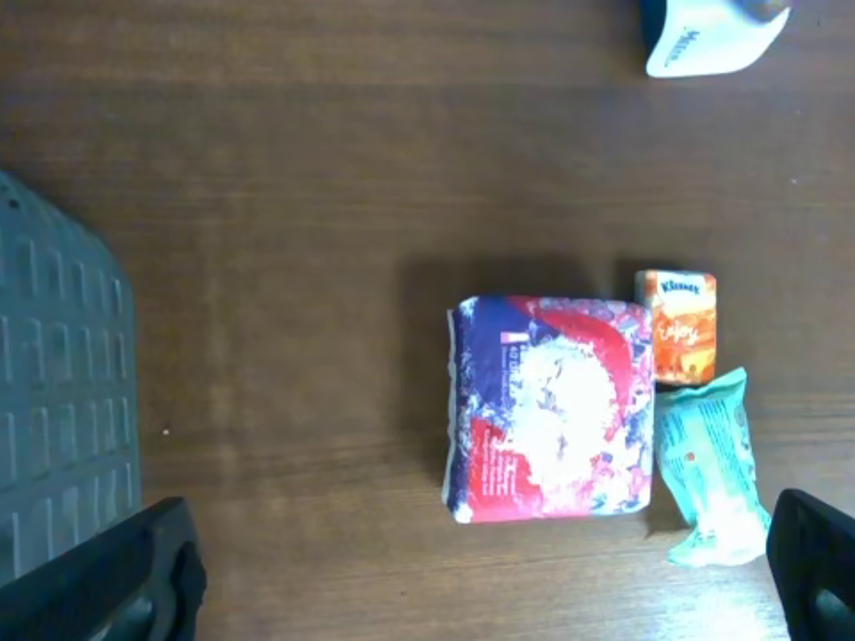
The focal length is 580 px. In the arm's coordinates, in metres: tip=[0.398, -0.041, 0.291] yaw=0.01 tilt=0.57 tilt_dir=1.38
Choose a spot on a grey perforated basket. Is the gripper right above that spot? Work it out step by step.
Grey perforated basket: pixel (29, 479)
Going straight down, the gripper lands at: (430, 417)
Offset right in the image: about -0.167 m
Offset up in the image: about -0.017 m
Image right, in the arm's axes = (cos(yaw), sin(yaw)) = (cos(0.01), sin(0.01)) = (1.000, 0.010)
Image up, in the arm's axes = (-sin(yaw), cos(yaw)) = (-0.010, 1.000)
Move = offset right * image right + offset up * image up = -0.167 * (1.000, 0.010) + (-0.017) * (-0.010, 1.000) = (-0.167, -0.019) m
New position = tip + move = (0.398, -0.041) + (-0.167, -0.019) = (0.231, -0.060) m
Distance to move = sqrt((-0.167)^2 + (-0.019)^2) = 0.168 m
Lined up (within 0.02 m)? 0.168 >= 0.02, so no
